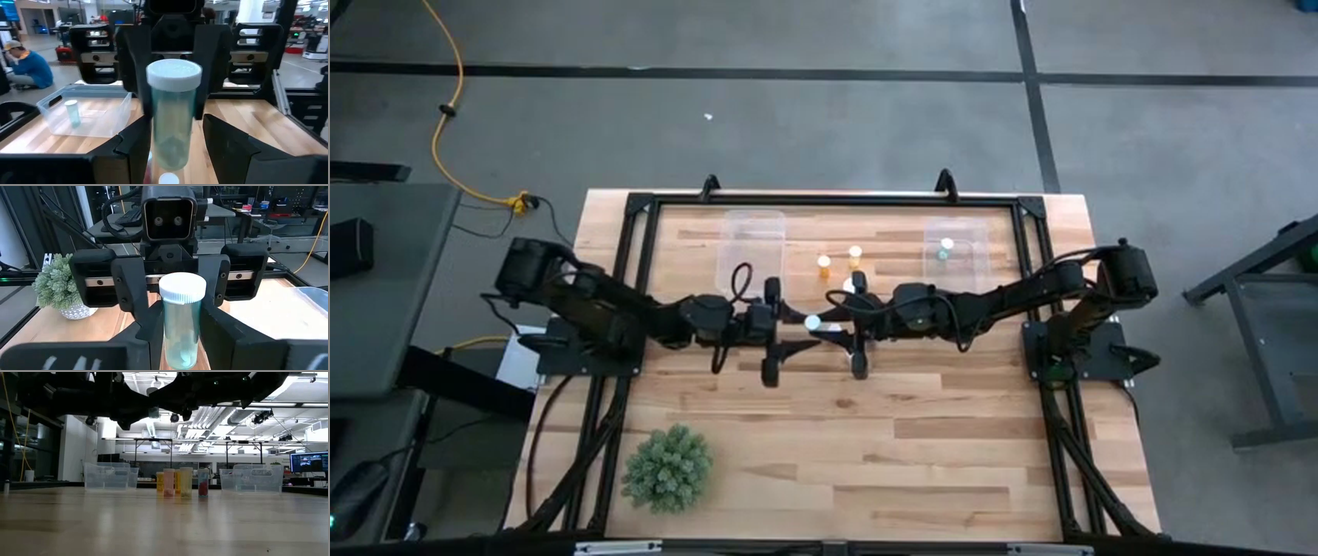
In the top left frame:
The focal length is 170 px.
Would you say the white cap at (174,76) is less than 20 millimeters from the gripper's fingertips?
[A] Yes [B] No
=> [B]
